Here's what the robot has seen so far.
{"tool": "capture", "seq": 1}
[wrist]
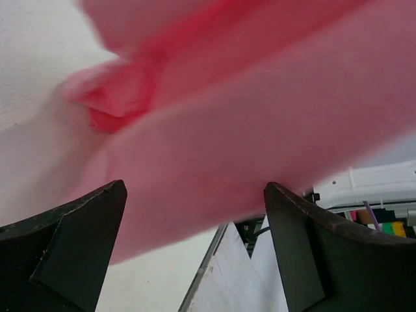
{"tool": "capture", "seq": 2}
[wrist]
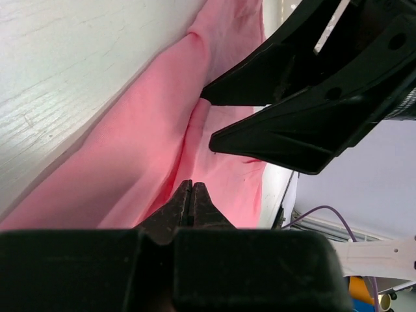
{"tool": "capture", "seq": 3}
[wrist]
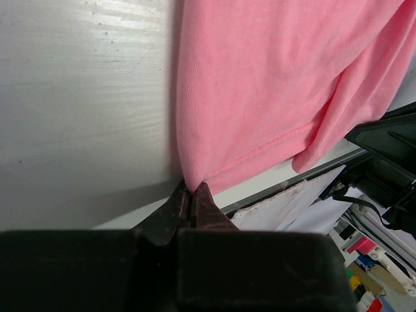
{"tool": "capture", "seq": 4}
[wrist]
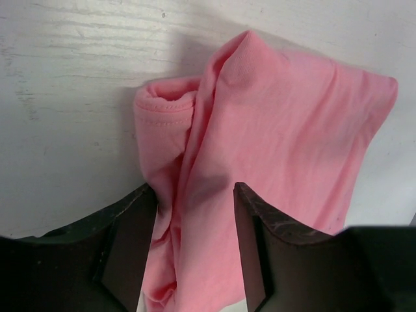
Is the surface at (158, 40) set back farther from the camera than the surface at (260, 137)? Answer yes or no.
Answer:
no
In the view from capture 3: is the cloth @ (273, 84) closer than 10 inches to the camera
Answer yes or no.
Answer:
yes
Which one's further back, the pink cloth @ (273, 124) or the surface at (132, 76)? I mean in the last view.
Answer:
the pink cloth @ (273, 124)
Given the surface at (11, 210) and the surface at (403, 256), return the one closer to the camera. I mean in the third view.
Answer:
the surface at (11, 210)
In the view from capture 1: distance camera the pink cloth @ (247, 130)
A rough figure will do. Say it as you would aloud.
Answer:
six inches
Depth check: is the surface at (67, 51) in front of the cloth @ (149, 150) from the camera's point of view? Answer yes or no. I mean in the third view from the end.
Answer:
yes
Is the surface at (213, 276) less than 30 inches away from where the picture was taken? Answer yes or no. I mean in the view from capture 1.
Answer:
yes
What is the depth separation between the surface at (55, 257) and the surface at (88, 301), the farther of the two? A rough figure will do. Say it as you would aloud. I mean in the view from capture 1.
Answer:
one inch
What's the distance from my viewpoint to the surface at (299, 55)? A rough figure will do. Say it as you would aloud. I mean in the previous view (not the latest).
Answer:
five inches
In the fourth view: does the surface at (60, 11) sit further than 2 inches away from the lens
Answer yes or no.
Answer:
yes
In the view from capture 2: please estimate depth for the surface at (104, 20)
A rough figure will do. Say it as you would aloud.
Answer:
five inches
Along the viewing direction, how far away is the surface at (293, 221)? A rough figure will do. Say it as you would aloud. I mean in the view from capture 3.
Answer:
sixteen inches
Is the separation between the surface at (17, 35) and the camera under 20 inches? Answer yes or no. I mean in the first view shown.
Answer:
yes
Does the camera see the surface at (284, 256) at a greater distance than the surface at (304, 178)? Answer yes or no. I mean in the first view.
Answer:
no
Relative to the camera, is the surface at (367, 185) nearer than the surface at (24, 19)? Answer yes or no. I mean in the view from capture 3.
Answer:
no
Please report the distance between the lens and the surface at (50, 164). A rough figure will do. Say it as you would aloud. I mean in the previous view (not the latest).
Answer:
four inches
